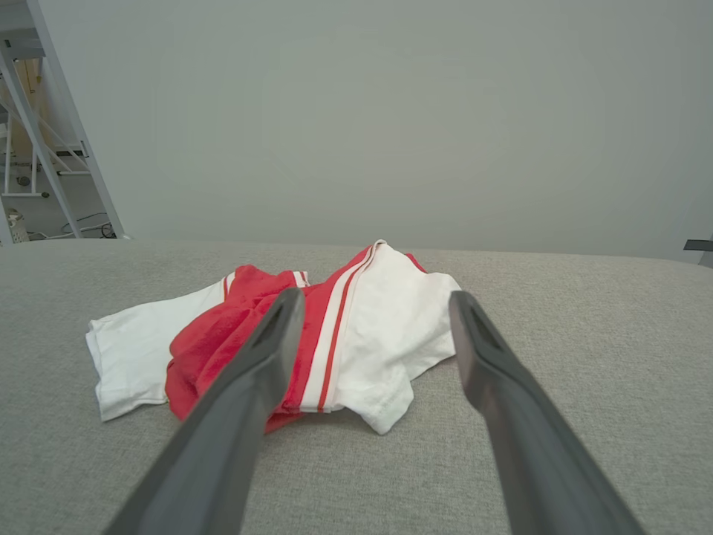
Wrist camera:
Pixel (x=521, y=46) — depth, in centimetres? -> 50.4 centimetres
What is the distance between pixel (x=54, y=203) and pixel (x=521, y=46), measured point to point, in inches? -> 92.3 inches
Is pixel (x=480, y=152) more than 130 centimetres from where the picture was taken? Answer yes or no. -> no
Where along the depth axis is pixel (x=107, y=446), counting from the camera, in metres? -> 0.230 metres
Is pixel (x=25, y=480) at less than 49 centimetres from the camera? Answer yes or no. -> yes
